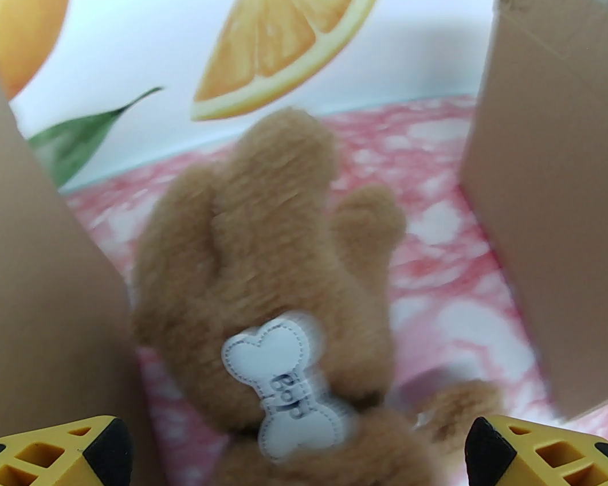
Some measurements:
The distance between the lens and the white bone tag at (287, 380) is 0.130 m.
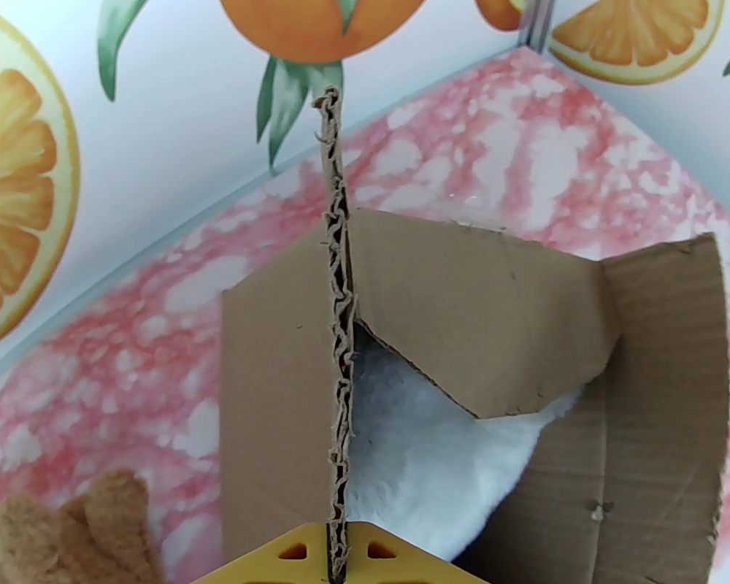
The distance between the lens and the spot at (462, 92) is 0.549 m.
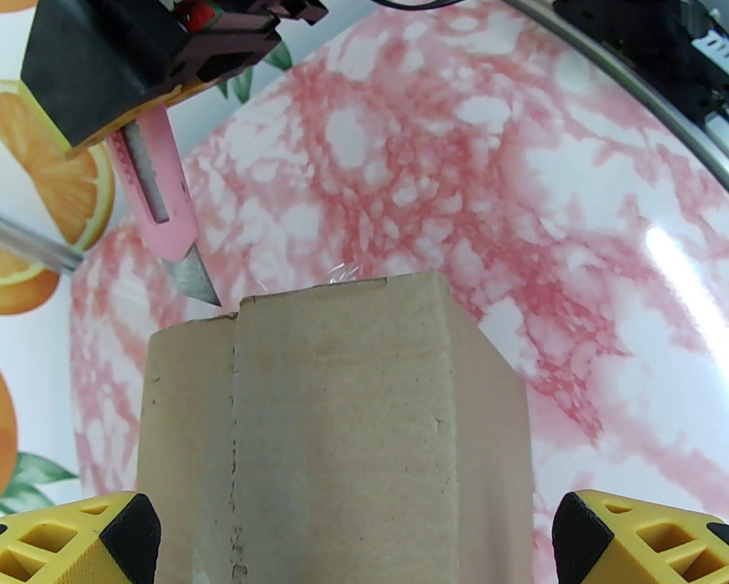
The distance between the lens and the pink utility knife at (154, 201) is 0.153 m.
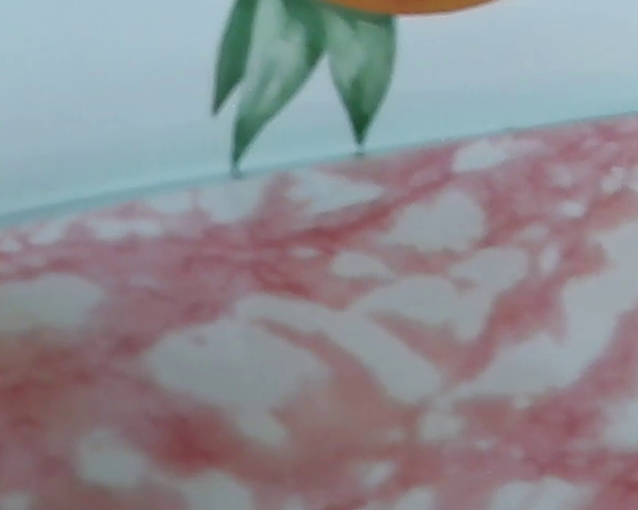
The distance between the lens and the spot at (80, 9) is 0.331 m.
